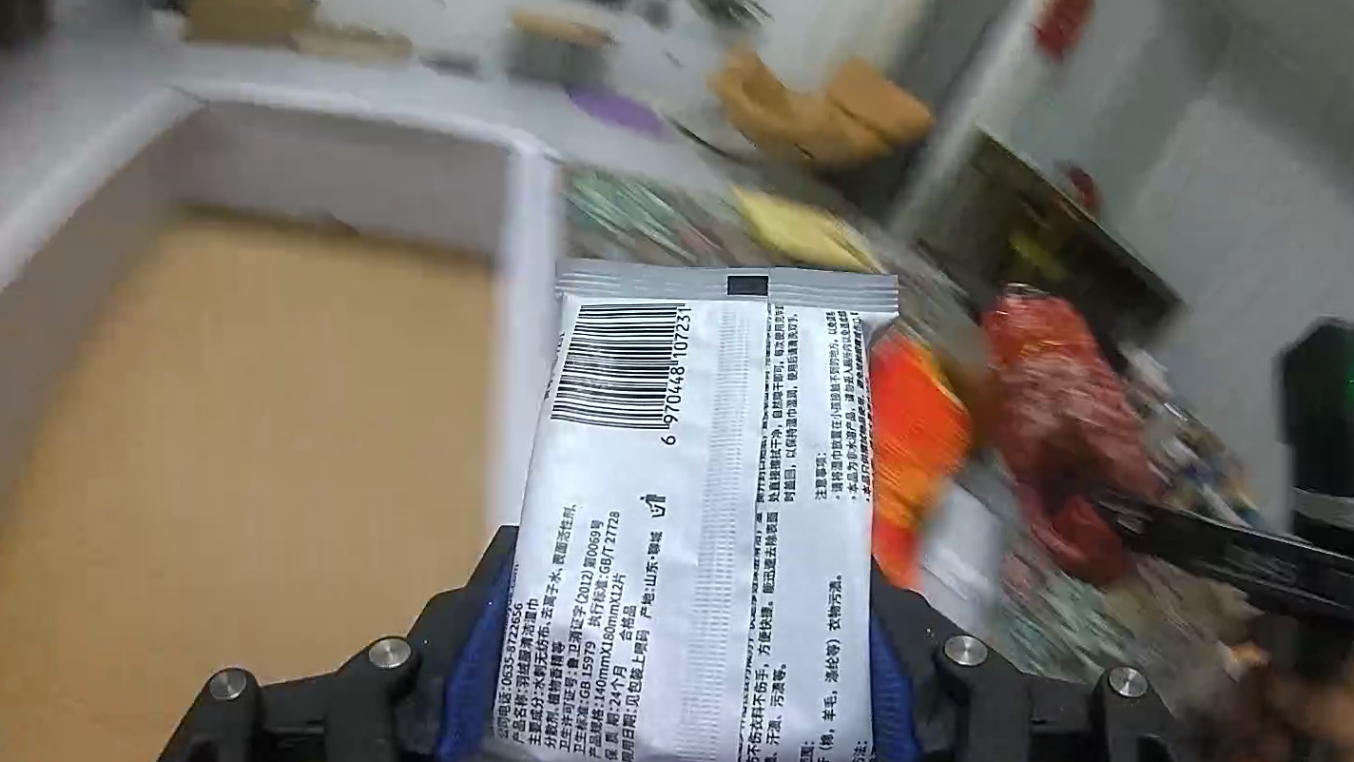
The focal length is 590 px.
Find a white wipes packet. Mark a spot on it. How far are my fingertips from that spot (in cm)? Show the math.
Where the fingertips would meet: pixel (672, 540), depth ≈ 13.1 cm
White wipes packet: pixel (684, 645), depth ≈ 8.8 cm
Ahead = object depth - fingertip depth = 8.8 - 13.1 = -4.3 cm
Right of the fingertips ≈ 0.2 cm
Down from the fingertips ≈ 0.7 cm
Total distance = √(ahead² + right² + down²) = √((-4.3)² + 0.2² + 0.7²) = 4.4 cm
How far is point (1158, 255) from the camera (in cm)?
244.8
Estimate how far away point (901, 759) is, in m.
0.063
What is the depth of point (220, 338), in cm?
28.8
